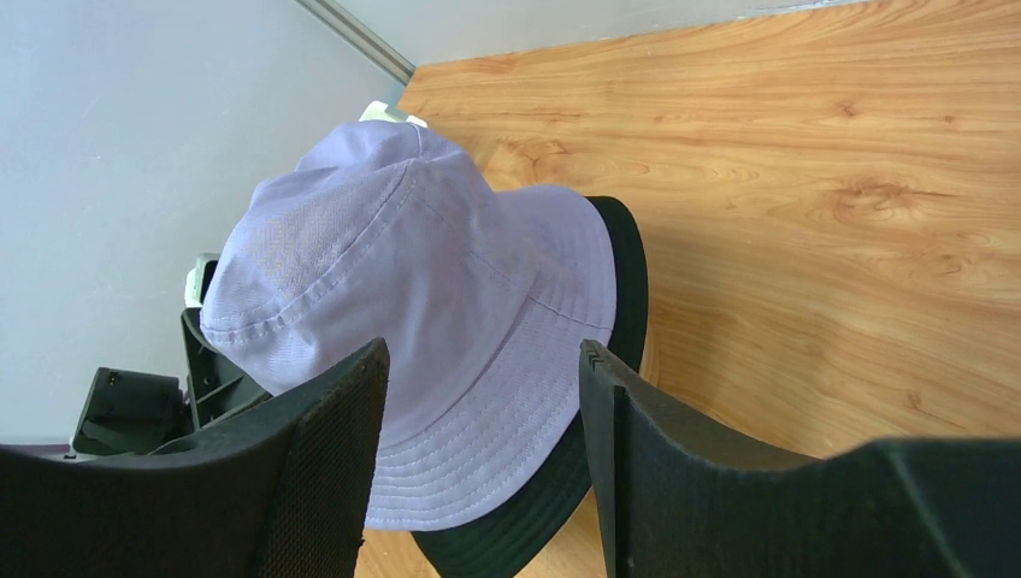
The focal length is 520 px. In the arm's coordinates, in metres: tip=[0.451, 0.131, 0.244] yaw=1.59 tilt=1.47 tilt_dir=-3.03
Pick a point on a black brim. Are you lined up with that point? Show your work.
Black brim: pixel (483, 548)
Spot straight below the gripper: (751, 484)
Gap right in the picture: about -0.093 m
Gap up in the picture: about -0.037 m
Picture right, in the arm's axes = (cos(yaw), sin(yaw)) = (cos(1.59), sin(1.59)) = (-0.019, 1.000)
Picture up, in the arm's axes = (-sin(yaw), cos(yaw)) = (-1.000, -0.019)
Move = gap right * picture right + gap up * picture up = -0.093 * (-0.019, 1.000) + (-0.037) * (-1.000, -0.019) = (0.039, -0.092) m
Target = tip + move = (0.451, 0.131) + (0.039, -0.092) = (0.490, 0.039) m
Length of the move = sqrt(0.039^2 + (-0.092)^2) = 0.100 m
Lined up (within 0.02 m)? 0.100 >= 0.02, so no
